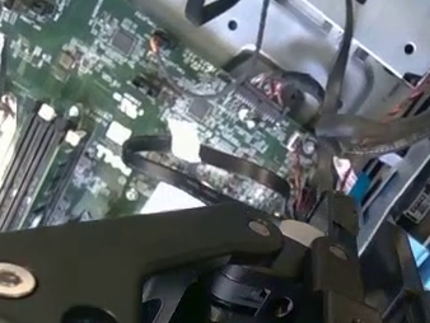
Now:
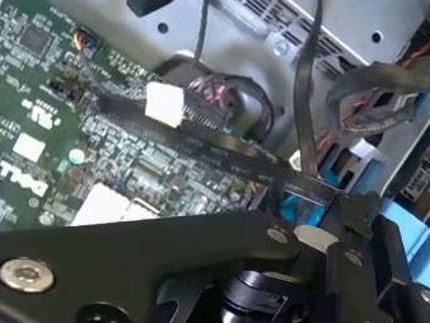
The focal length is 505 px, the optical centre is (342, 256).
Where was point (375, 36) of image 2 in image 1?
[408, 47]
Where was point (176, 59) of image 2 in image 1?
[244, 54]
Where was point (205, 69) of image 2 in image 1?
[270, 63]
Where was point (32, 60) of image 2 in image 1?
[121, 59]
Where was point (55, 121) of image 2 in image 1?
[139, 112]
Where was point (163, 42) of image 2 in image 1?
[233, 38]
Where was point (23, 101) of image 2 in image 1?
[114, 94]
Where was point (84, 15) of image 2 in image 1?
[166, 15]
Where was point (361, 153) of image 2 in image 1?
[391, 162]
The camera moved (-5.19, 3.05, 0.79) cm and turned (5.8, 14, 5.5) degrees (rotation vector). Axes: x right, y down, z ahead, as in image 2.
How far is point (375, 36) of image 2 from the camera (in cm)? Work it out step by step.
In image 1: (408, 47)
Lens distortion: small
Corrected for the turn = (408, 47) rotated by (-5.8, -14, -5.5) degrees = (267, 105)
Parallax in x = 267 - 375 = -108 px
Pixels from centre = 267 - 342 = -75 px
Depth = (focal length × move right - pixels from centre × move ahead) / parallax = (505 × (-5.19) - (-75) × 0.79) / (-108) = (-2620.95 - (-59.25)) / (-108) = -2561.7 / (-108) = 23.7 cm
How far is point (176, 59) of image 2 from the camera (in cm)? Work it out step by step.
In image 1: (244, 54)
Lens distortion: small
Corrected for the turn = (244, 54) rotated by (-5.8, -14, -5.5) degrees = (95, 114)
Parallax in x = 95 - 176 = -81 px
Pixels from centre = 95 - 342 = -247 px
Depth = (focal length × move right - pixels from centre × move ahead) / parallax = (505 × (-5.19) - (-247) × 0.79) / (-81) = (-2620.95 - (-195.13)) / (-81) = -2425.82 / (-81) = 29.9 cm
